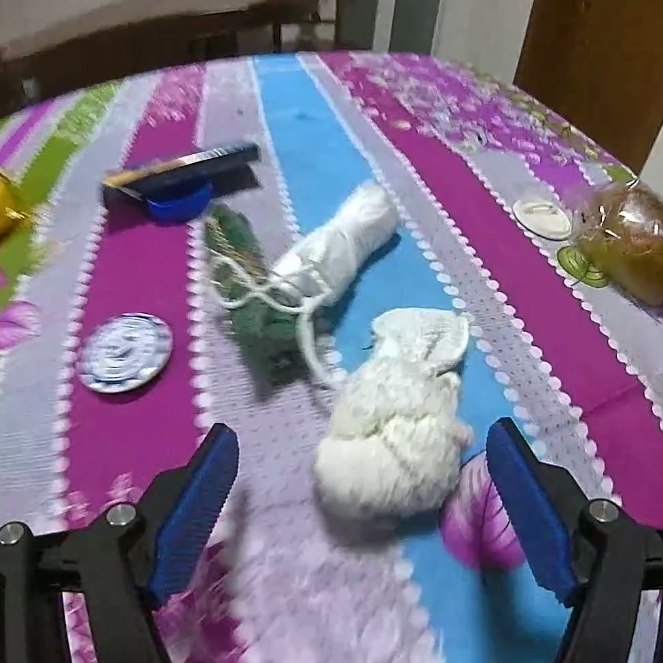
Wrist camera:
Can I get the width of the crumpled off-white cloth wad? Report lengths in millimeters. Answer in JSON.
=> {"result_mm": 45}
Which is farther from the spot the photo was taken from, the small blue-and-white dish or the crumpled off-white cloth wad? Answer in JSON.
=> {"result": "small blue-and-white dish"}
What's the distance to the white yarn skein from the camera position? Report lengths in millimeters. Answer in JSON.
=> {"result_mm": 180}
